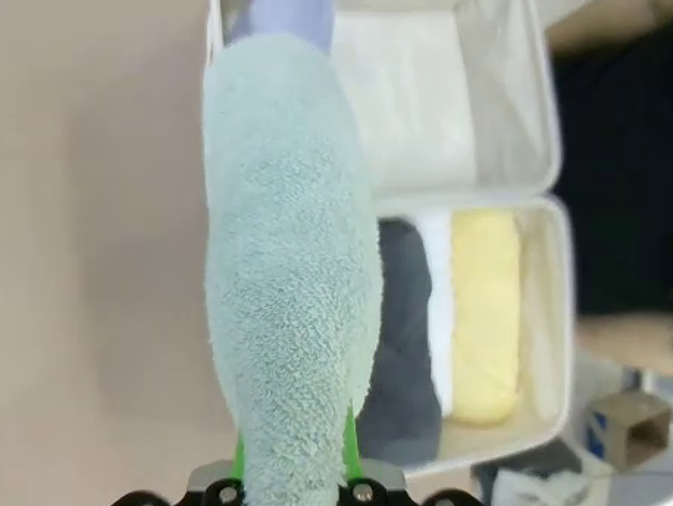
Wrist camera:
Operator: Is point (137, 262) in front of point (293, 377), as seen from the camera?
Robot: no
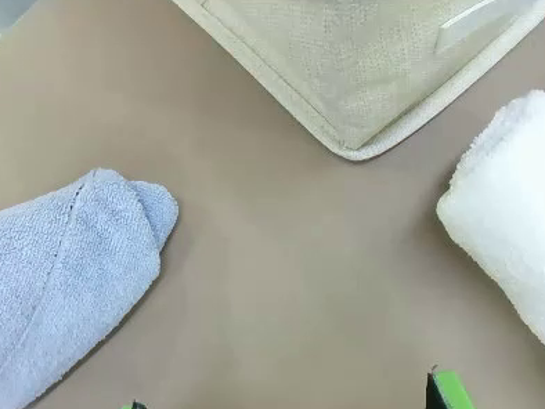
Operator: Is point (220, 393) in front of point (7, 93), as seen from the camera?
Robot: yes
